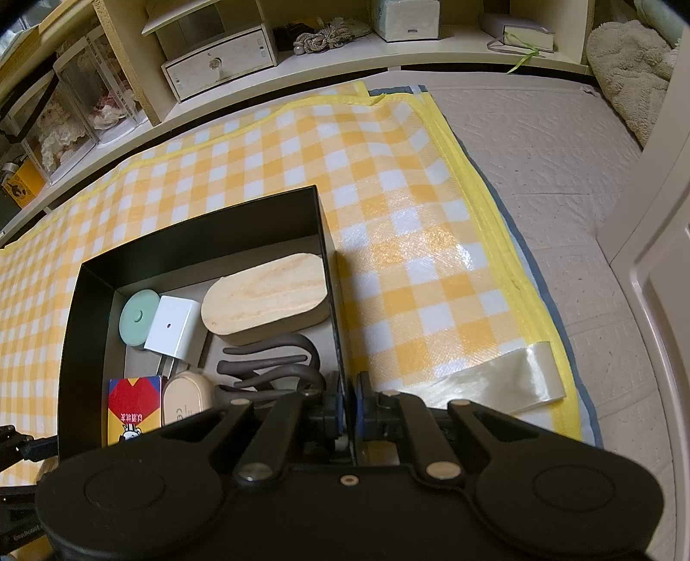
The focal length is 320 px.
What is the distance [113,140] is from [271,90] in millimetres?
313

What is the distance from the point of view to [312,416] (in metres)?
0.090

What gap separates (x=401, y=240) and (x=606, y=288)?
0.616ft

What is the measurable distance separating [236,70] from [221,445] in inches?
20.50

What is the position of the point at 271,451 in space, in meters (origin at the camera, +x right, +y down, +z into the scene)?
(-0.017, 0.031, 0.060)

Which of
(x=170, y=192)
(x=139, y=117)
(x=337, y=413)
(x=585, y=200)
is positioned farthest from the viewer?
(x=139, y=117)

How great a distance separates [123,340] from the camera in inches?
8.37

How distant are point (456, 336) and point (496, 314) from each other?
2.9cm

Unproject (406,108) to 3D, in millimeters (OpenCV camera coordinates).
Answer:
(50, -177, 257)

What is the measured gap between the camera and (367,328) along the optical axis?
0.202 m

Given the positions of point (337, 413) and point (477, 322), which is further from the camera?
point (477, 322)

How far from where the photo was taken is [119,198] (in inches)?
11.31

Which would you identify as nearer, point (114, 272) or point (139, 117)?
point (114, 272)

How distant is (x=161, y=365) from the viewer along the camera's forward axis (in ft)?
0.654

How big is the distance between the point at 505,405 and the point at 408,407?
0.302 feet

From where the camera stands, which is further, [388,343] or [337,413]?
[388,343]

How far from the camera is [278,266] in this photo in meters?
0.208

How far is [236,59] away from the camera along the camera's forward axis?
0.363 meters

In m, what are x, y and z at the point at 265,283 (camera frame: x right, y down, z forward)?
(-0.057, -0.011, 0.205)

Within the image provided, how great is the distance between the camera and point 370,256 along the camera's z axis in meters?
0.222

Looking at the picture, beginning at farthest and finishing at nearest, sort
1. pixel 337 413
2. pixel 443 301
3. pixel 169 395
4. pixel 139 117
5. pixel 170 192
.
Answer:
pixel 139 117, pixel 170 192, pixel 443 301, pixel 169 395, pixel 337 413

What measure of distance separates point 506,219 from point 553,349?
0.123 metres

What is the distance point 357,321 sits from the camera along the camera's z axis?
205 millimetres
